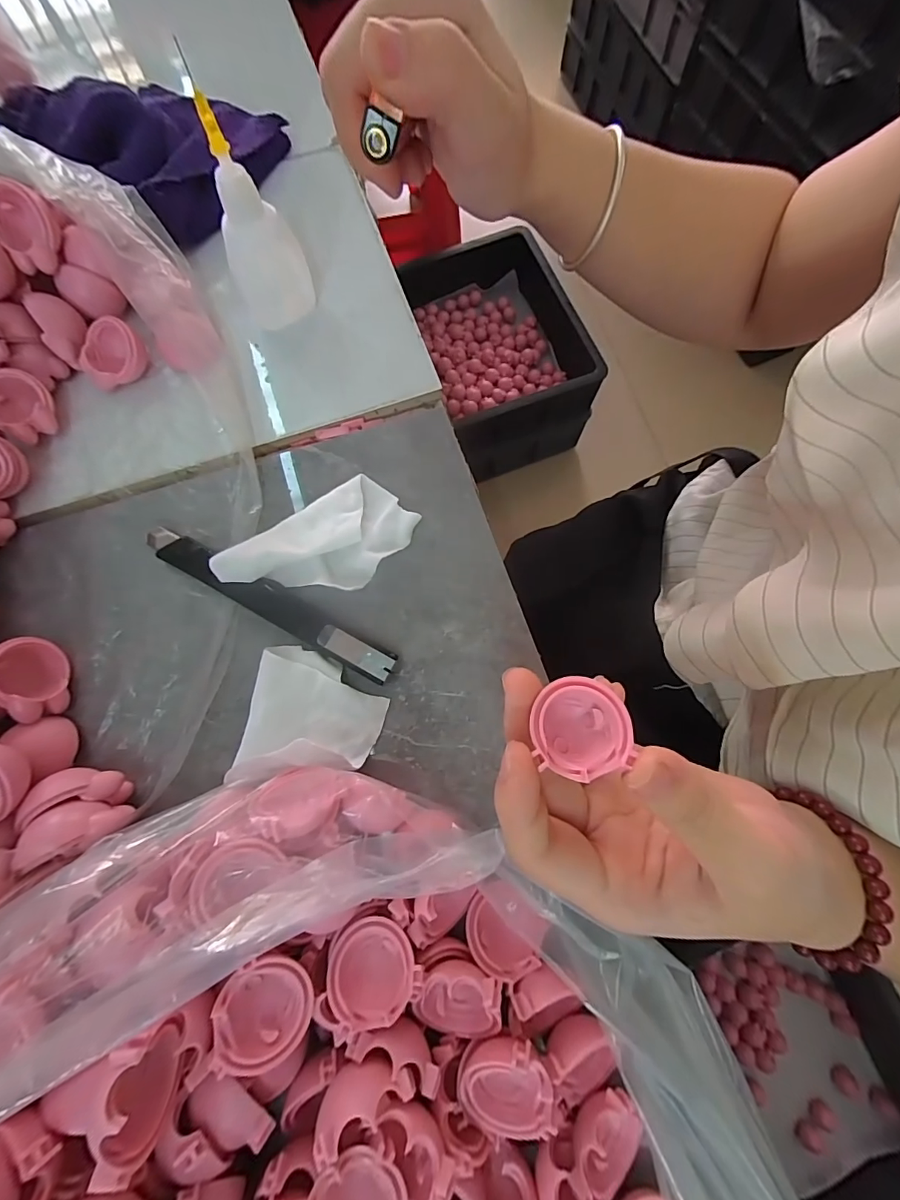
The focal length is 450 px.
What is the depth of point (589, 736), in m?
0.13
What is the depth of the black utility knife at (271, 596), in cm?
20.1
